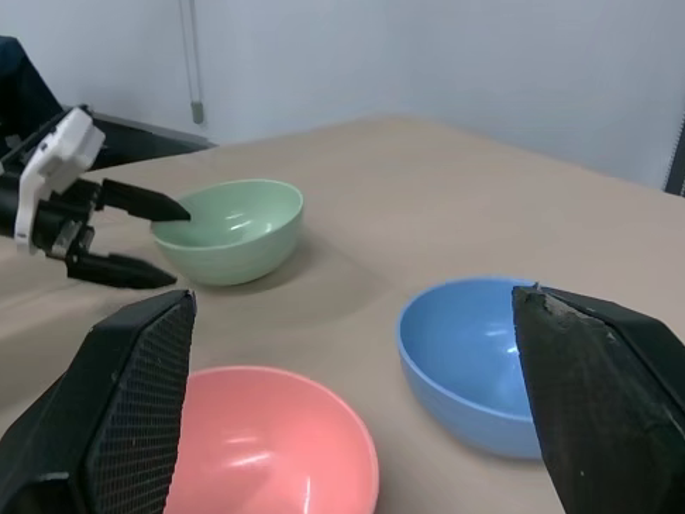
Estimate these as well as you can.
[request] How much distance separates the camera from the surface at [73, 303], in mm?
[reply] Roughly 435 mm
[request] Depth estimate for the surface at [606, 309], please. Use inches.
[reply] Roughly 3.2 in
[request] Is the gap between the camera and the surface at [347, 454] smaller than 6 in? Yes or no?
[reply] No
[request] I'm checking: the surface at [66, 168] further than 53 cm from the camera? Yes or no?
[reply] No
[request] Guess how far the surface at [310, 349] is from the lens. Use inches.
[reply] Roughly 15.2 in
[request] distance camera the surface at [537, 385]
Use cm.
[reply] Roughly 9.4 cm
